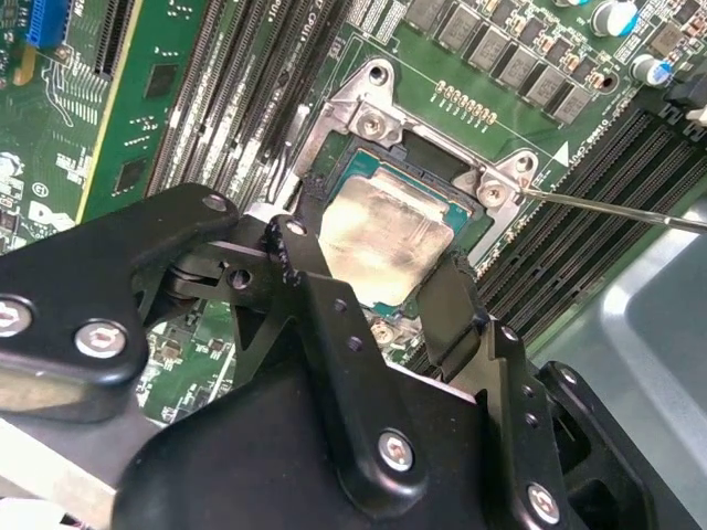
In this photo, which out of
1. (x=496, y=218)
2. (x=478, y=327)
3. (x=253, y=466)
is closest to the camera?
(x=253, y=466)

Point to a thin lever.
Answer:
(619, 209)

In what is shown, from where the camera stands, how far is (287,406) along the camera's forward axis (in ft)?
0.222

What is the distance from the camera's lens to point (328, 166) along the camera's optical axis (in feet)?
0.467

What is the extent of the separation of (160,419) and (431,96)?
0.626ft

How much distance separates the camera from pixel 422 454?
0.211 ft

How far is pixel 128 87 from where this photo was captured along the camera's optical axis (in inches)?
4.03

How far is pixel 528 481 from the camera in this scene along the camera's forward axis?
69 mm

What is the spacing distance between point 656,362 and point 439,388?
10.0 centimetres

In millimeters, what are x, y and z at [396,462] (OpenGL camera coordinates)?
(6, -28, -60)

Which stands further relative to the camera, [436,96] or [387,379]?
[436,96]

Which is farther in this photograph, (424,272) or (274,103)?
(424,272)

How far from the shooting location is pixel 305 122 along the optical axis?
0.135 metres

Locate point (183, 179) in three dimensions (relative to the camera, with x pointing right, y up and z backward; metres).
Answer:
(-0.055, 0.028, -0.144)

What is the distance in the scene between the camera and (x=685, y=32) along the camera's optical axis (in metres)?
0.123

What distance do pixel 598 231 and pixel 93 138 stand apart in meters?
0.174

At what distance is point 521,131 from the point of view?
13.7 centimetres

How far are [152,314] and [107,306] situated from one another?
0.094 feet
